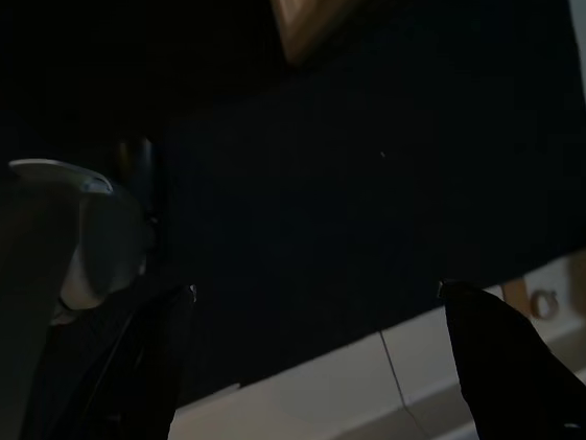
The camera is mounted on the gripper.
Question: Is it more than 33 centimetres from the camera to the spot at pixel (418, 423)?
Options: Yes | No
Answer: Yes

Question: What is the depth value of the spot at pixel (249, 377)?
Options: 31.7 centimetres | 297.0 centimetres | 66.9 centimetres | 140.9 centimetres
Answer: 66.9 centimetres

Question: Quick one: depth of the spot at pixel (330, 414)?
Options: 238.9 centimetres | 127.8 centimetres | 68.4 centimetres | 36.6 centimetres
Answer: 68.4 centimetres

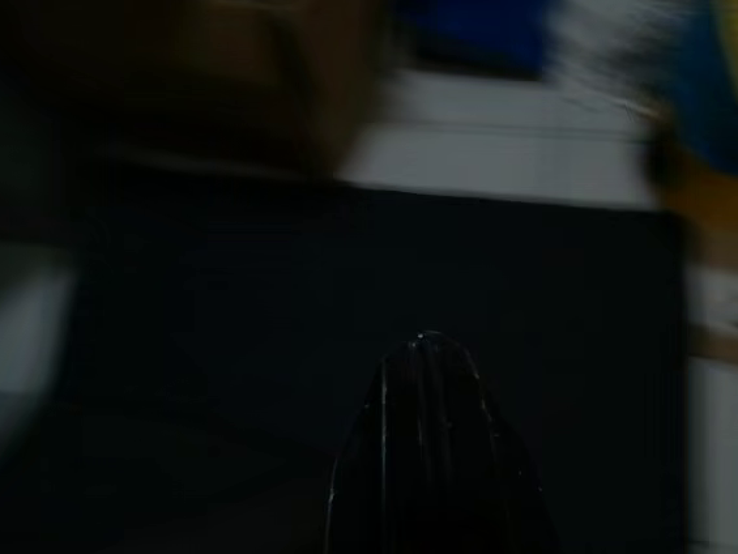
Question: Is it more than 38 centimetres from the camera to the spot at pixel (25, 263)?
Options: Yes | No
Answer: Yes

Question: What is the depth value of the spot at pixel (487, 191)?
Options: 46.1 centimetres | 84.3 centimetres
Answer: 84.3 centimetres

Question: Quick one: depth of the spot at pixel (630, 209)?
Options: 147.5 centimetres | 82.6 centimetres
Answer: 82.6 centimetres

